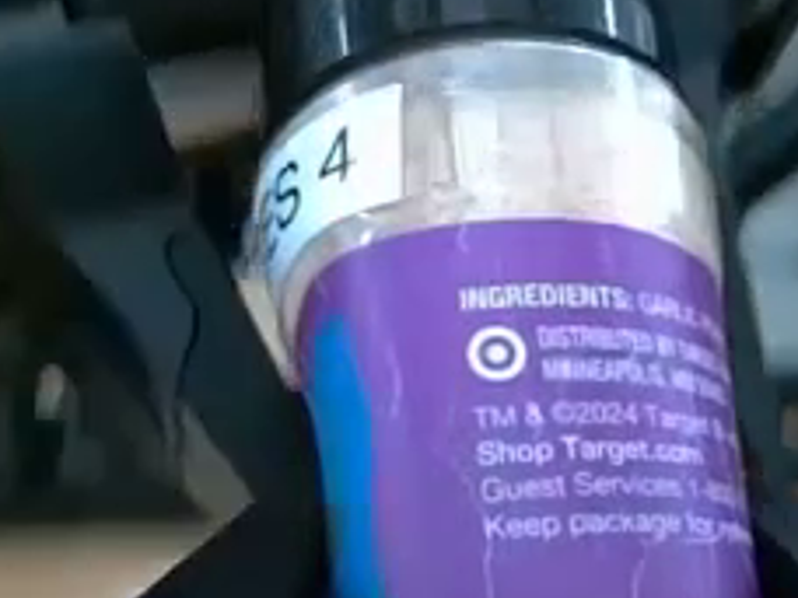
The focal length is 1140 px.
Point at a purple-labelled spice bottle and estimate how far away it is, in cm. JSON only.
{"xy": [540, 470], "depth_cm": 7.8}
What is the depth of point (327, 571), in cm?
8.6
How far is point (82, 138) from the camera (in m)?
0.128
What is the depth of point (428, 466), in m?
0.080
